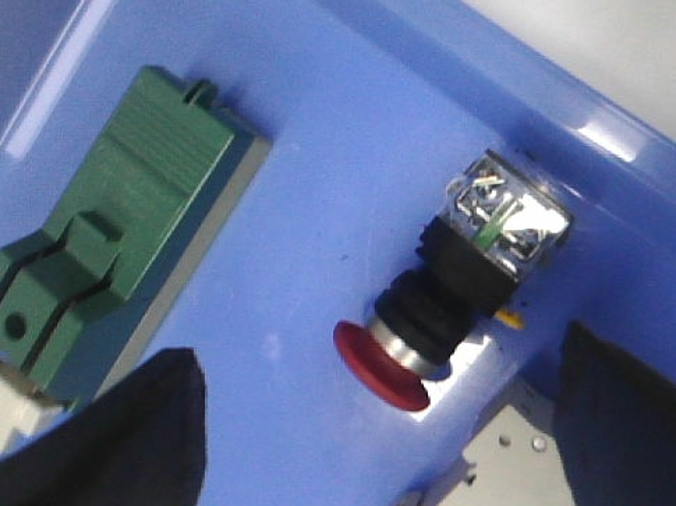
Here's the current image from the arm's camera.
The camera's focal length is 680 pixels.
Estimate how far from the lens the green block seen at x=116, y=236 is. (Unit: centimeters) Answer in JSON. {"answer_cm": 23.8}
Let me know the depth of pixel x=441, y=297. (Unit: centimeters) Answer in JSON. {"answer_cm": 21.0}
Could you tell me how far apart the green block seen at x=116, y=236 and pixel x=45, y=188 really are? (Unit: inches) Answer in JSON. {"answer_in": 2.6}
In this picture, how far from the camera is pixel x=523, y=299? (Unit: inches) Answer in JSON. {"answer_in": 9.0}
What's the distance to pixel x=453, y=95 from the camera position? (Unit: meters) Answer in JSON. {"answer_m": 0.226}
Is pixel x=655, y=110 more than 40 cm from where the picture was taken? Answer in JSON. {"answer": false}
